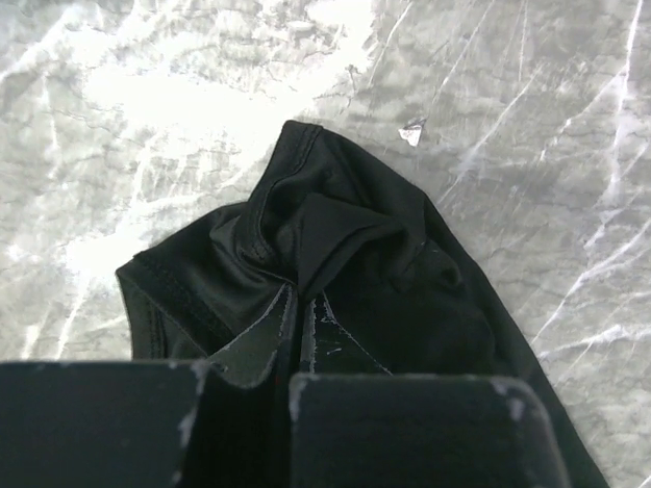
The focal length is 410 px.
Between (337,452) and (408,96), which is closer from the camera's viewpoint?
(337,452)

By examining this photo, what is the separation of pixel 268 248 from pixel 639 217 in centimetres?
16.5

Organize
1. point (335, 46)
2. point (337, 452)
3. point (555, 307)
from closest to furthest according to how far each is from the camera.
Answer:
point (337, 452)
point (335, 46)
point (555, 307)

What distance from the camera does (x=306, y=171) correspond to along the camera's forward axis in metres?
0.165

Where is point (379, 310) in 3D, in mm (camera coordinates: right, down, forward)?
(24, 29, 179)

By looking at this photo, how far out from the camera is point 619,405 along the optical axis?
202 mm

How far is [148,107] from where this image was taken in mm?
163

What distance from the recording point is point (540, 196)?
0.178 metres

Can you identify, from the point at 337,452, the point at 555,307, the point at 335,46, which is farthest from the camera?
the point at 555,307

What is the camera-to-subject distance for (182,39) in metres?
0.159

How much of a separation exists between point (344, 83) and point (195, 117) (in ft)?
0.203

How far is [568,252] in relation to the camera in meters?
0.184

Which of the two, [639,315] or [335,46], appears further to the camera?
[639,315]

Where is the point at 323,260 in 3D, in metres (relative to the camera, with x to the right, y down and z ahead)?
(-0.001, 0.006, 0.152)

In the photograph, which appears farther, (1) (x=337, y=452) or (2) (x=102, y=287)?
(2) (x=102, y=287)

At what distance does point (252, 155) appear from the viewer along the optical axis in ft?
0.555

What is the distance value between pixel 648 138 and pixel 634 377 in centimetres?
11.4

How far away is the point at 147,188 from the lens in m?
0.170

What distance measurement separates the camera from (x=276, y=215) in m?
0.165

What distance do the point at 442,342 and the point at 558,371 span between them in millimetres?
66

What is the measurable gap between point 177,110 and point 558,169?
0.163 metres

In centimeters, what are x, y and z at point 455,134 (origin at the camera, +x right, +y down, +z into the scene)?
(5.5, -4.6, 17.1)

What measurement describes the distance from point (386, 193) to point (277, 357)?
103 mm
